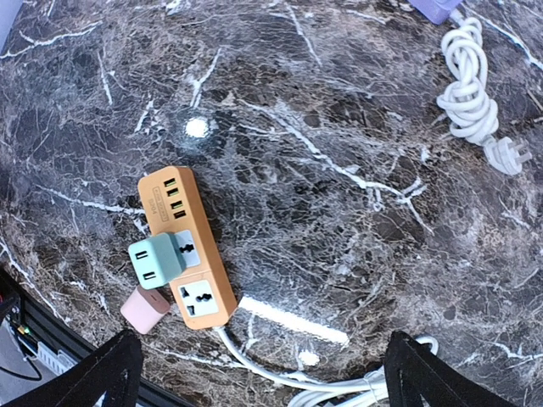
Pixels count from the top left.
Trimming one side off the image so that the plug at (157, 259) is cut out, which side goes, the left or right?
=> Left
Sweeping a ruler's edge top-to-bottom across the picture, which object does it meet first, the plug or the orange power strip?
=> The orange power strip
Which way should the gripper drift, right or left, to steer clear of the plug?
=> Right
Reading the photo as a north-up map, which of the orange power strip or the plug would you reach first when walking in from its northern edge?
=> The orange power strip
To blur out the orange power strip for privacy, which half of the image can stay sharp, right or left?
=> Right
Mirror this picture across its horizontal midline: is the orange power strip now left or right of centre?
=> Left
